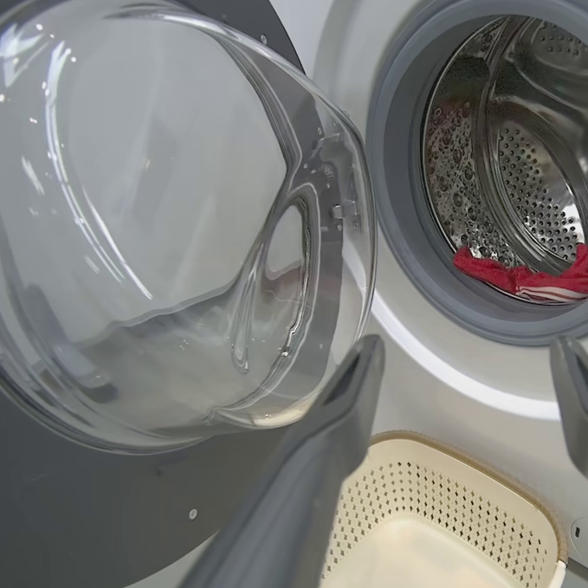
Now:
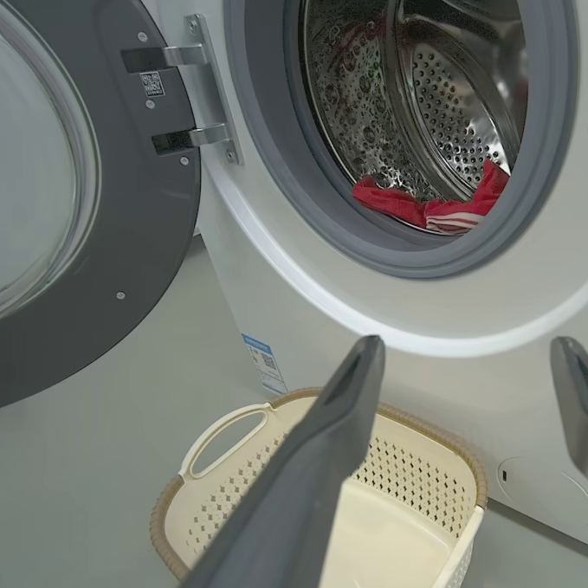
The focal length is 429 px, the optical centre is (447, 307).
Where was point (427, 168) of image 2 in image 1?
[505, 230]
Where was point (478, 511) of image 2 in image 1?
[560, 568]
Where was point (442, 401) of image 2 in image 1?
[524, 456]
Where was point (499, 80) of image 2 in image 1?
[581, 155]
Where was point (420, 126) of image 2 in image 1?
[501, 192]
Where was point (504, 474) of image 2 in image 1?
[577, 531]
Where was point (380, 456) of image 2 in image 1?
[456, 499]
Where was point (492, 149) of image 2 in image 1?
[568, 215]
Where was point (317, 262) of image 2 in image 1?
[417, 320]
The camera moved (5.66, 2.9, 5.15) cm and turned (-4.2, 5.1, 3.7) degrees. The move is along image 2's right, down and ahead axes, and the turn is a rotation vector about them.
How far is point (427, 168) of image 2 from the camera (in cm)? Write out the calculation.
In image 1: (505, 230)
Lens distortion: small
With the camera's turn undone = (505, 230) rotated by (4.2, -5.1, -3.7) degrees = (461, 195)
Disparity in x = 461 - 427 = 34 px
Pixels from centre = 461 - 447 = 14 px
Depth = (focal length * move right - pixels from centre * move ahead) / disparity = (429 * 5.66 - 14 * 5.15) / 34 = (2428.14 - 72.1) / 34 = 2356.04 / 34 = 69.3 cm
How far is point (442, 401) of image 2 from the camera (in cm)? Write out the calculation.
In image 1: (524, 456)
Lens distortion: small
With the camera's turn undone = (524, 456) rotated by (4.2, -5.1, -3.7) degrees = (492, 416)
Disparity in x = 492 - 442 = 50 px
Pixels from centre = 492 - 447 = 45 px
Depth = (focal length * move right - pixels from centre * move ahead) / disparity = (429 * 5.66 - 45 * 5.15) / 50 = (2428.14 - 231.75) / 50 = 2196.39 / 50 = 43.9 cm
